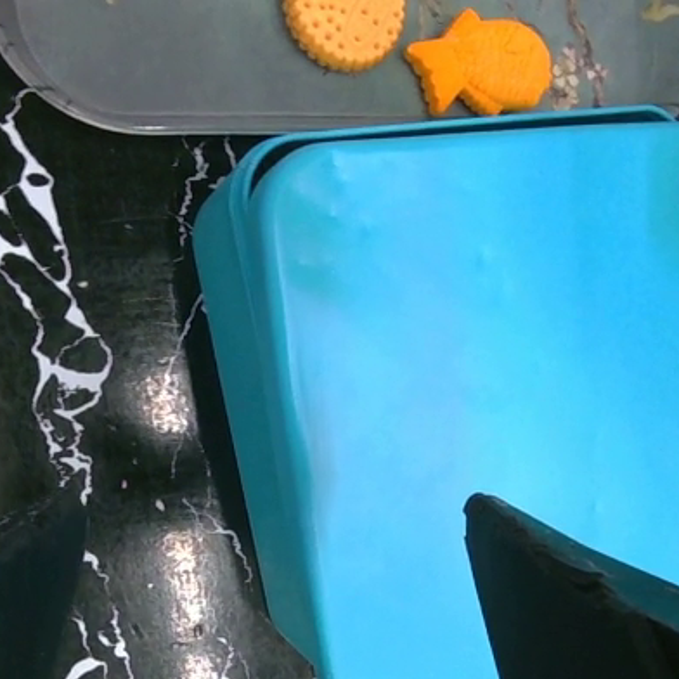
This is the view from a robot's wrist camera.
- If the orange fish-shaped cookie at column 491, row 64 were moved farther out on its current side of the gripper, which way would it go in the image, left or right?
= right
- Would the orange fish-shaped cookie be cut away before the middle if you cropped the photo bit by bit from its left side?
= no
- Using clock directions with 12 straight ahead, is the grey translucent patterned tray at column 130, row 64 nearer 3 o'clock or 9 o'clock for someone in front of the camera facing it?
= 3 o'clock
